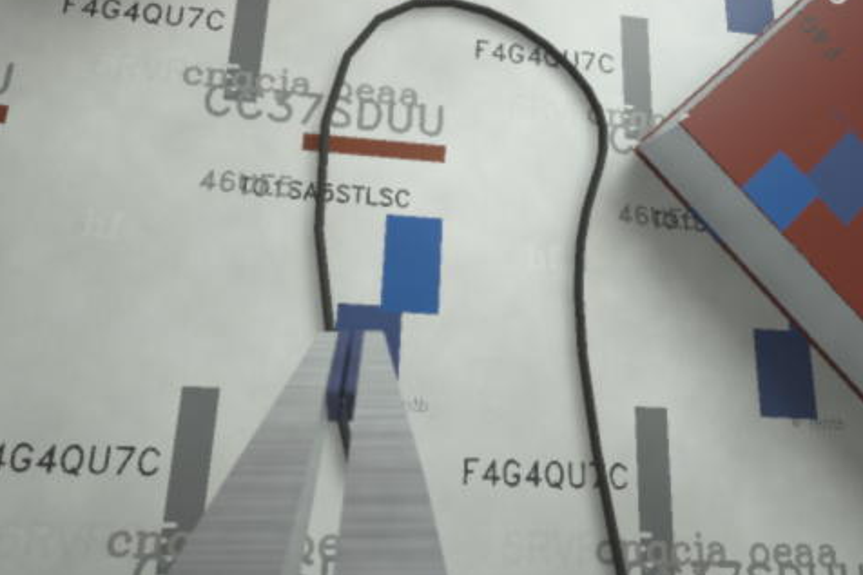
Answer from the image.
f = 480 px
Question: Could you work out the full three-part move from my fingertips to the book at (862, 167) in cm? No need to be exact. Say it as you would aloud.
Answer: eighteen centimetres to the right, then two centimetres up, then eight centimetres forward

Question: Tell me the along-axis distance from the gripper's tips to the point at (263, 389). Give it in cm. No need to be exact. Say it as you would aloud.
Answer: five centimetres

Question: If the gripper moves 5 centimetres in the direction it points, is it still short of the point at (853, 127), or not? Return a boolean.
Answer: true

